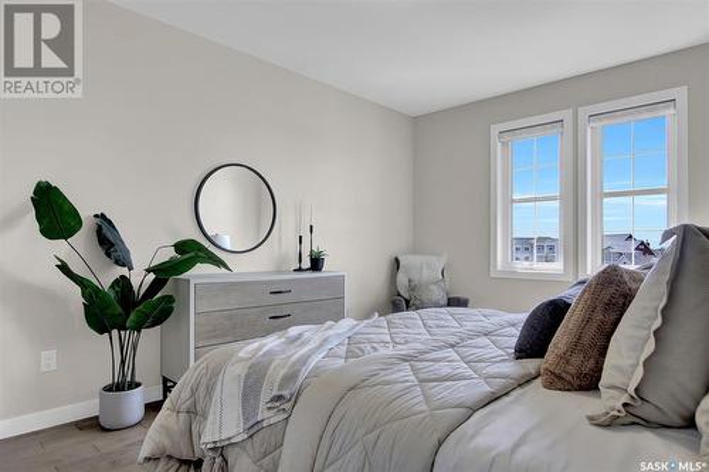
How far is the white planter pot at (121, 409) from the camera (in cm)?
247.5
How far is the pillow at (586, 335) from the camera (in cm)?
123.4
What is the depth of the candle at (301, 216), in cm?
384.8
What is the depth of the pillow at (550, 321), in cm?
151.1
